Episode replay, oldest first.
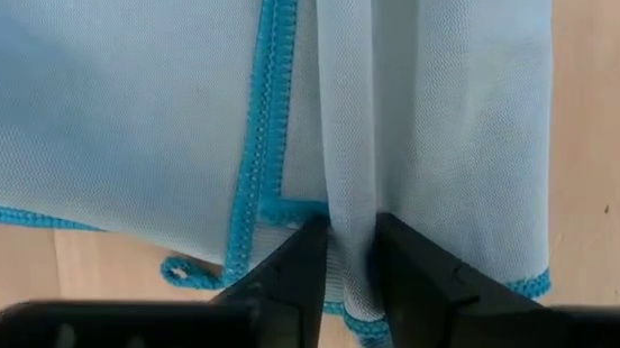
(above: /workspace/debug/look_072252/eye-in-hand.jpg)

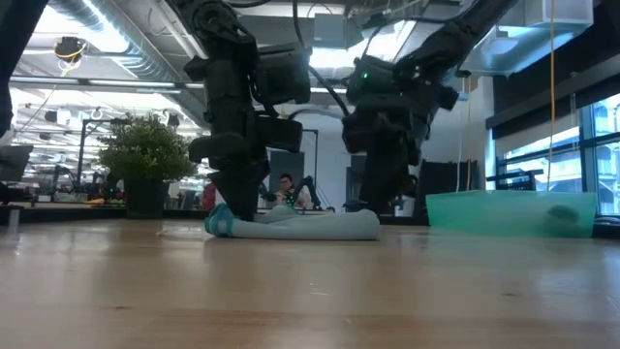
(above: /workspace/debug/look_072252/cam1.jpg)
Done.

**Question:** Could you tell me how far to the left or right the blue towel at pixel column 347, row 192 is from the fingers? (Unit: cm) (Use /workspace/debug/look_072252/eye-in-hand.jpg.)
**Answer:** Left 0.3 cm

